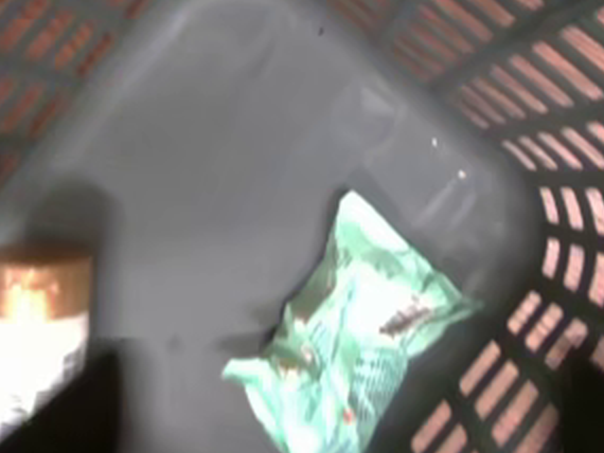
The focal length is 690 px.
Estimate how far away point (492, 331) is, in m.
0.33
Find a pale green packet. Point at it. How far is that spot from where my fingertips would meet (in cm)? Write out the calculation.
Where the fingertips would meet: at (322, 374), depth ≈ 9.5 cm
Pale green packet: at (376, 305), depth ≈ 33.1 cm
Forward = object depth - fingertip depth = 33.1 - 9.5 = 23.6 cm
Right of the fingertips ≈ 2.3 cm
Down from the fingertips ≈ 5.0 cm
Straight-line distance = √(forward² + right² + down²) = √(23.6² + 2.3² + 5.0²) = 24.2 cm
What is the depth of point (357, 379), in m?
0.33
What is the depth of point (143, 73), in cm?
34.3
